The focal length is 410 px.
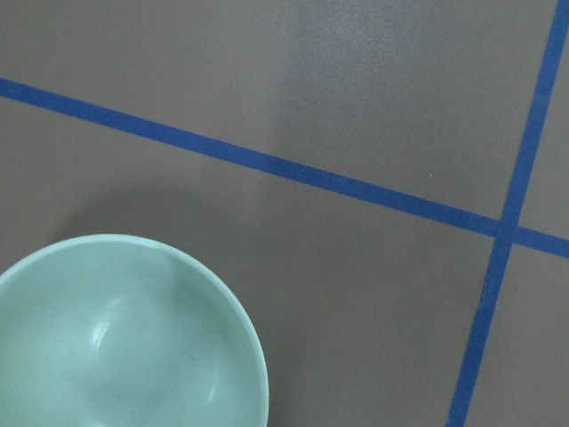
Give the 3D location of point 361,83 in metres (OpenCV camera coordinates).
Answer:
(0.043, -0.073, 0.233)

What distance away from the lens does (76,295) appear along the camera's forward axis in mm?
205

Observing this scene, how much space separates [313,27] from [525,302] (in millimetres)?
196

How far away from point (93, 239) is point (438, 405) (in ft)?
0.653

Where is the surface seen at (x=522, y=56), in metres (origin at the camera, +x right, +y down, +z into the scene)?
(0.136, -0.089, 0.234)

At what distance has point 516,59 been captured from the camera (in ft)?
0.767

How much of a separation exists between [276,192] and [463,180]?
0.106 m

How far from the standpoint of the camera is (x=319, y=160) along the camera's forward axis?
9.09 inches

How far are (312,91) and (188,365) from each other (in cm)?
16.6

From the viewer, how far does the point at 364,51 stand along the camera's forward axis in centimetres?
23.3

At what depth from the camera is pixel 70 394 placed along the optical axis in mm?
214

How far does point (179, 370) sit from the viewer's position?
223mm

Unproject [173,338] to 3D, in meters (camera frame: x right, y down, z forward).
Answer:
(-0.060, 0.069, 0.223)

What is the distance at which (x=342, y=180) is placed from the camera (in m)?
0.231

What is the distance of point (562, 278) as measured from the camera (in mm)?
230

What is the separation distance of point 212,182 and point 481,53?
17.0cm

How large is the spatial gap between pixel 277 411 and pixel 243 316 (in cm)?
8.6

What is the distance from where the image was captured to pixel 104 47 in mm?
232
